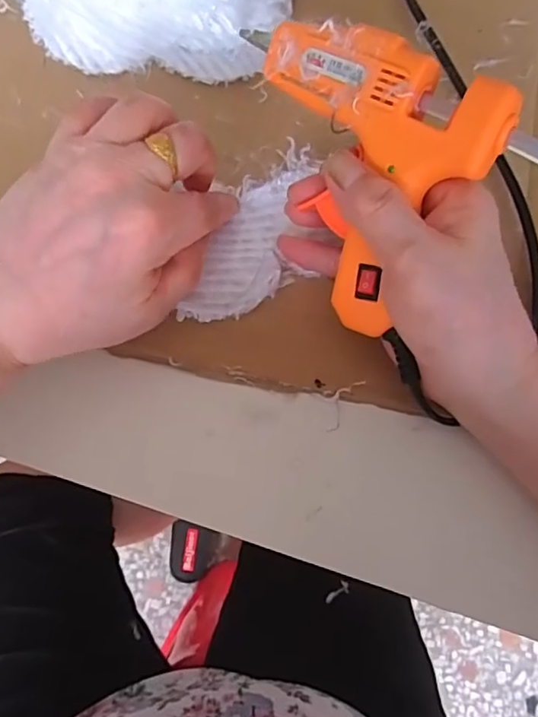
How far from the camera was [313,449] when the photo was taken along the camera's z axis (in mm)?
273

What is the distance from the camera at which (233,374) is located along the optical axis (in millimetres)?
282

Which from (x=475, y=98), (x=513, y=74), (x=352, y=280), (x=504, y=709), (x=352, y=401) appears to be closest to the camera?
(x=475, y=98)

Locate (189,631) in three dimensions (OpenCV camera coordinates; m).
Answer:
(-0.089, 0.307, 0.645)

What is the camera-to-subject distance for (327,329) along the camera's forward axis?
0.921 feet

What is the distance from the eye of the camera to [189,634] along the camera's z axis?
25.16 inches

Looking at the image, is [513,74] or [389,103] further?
[513,74]

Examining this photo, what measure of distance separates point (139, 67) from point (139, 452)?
226mm

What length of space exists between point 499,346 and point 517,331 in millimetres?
10

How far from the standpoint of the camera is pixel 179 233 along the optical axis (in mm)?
241

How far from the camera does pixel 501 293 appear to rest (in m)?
0.21

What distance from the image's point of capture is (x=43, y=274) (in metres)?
0.23

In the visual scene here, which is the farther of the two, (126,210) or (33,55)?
(33,55)

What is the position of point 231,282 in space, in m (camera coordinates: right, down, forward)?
(-0.019, -0.039, 0.290)

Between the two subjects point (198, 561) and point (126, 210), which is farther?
point (198, 561)

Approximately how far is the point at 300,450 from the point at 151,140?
0.510ft

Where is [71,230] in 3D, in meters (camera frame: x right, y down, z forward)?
(-0.079, -0.051, 0.226)

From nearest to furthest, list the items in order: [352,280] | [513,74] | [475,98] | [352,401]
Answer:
[475,98] < [352,280] < [352,401] < [513,74]

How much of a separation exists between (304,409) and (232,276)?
78mm

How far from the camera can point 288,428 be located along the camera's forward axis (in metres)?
0.28

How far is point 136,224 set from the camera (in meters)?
0.23

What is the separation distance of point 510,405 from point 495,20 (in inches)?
10.41

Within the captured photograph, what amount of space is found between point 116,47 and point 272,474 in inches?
10.19
